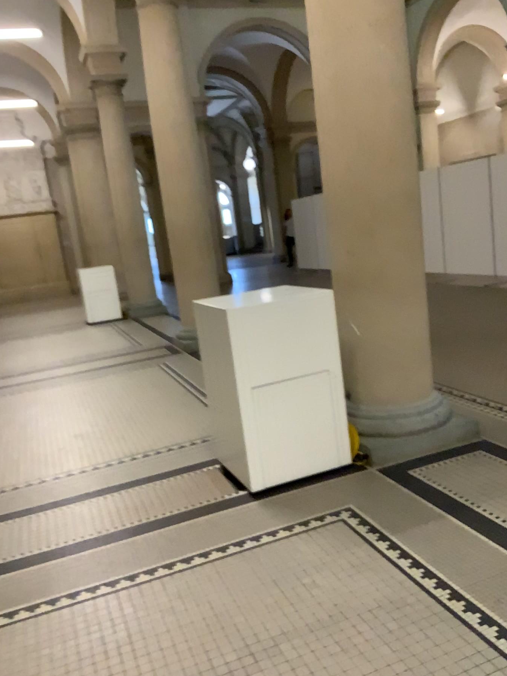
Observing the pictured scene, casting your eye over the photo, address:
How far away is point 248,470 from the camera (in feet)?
10.4

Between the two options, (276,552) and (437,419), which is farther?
(437,419)

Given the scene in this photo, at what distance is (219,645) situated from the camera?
205 cm

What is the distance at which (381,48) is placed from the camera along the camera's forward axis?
313 cm

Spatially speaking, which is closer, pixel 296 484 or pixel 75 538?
pixel 75 538

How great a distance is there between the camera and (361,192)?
3.27 m

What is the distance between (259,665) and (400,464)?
164cm

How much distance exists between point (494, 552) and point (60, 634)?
5.50 ft

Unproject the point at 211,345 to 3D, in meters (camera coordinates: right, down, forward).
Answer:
(-0.22, 0.04, 3.22)

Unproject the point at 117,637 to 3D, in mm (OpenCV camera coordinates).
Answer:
(-484, 1067, 2173)

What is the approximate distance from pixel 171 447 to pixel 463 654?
97.8 inches

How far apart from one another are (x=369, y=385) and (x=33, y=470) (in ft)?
7.28

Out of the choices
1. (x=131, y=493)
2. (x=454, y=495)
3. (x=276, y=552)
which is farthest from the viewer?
(x=131, y=493)

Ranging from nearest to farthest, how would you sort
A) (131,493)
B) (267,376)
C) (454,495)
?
(454,495) < (267,376) < (131,493)

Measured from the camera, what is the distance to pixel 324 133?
10.7 ft

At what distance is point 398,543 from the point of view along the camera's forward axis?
251 cm

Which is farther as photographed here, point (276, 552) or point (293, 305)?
point (293, 305)

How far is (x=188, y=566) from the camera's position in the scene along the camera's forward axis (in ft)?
8.39

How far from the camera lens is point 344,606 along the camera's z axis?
2.17 metres

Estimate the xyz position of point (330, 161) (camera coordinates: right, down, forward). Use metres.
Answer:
(0.41, -0.95, 3.29)

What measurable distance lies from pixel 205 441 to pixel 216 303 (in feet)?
4.22

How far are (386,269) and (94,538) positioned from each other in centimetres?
204

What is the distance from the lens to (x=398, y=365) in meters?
3.44
